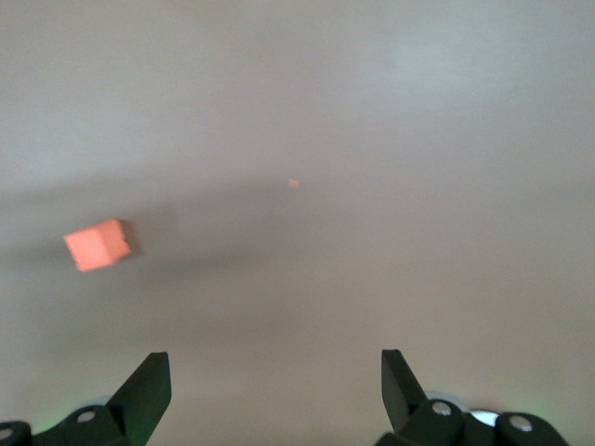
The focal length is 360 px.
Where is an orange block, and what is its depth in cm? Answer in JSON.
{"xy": [98, 245], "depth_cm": 59.5}
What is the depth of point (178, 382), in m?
0.72
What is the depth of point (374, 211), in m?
0.58
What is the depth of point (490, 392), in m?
0.66
